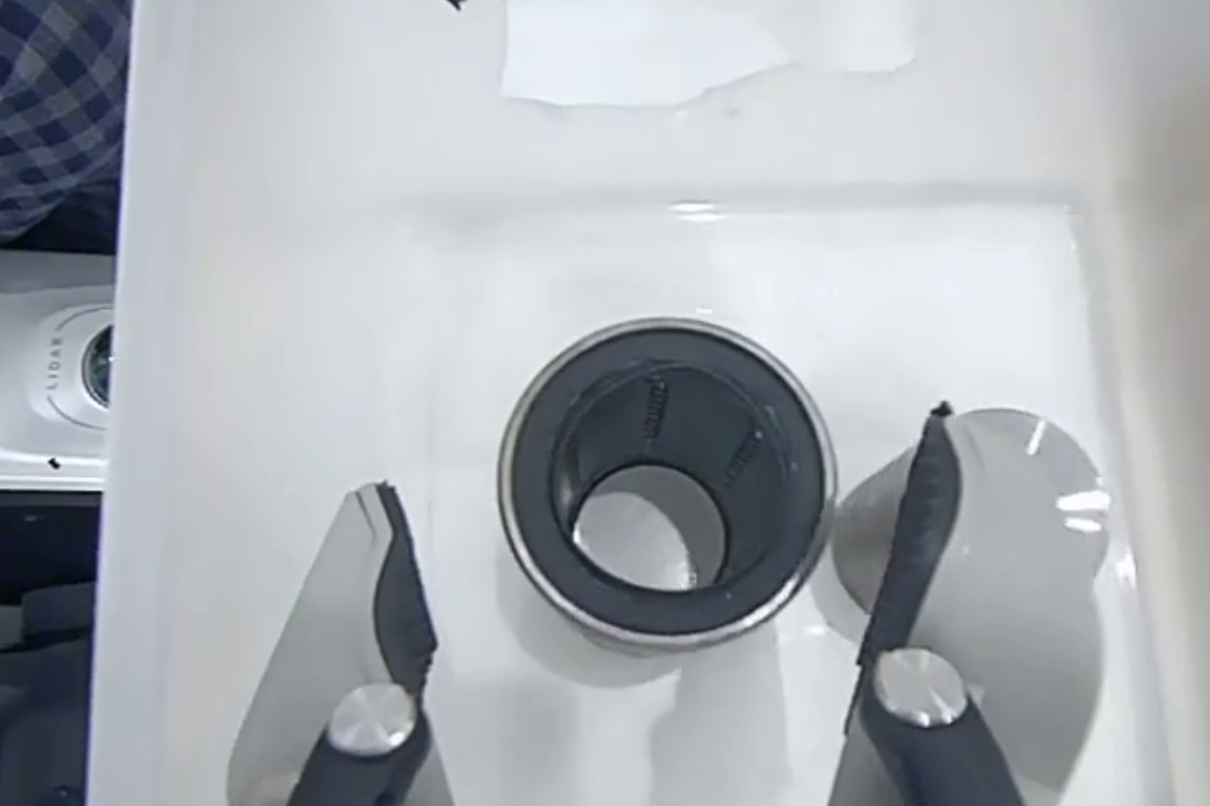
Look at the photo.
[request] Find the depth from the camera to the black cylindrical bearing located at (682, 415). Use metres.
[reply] 0.160
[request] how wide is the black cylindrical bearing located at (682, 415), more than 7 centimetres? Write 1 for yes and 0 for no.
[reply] 0
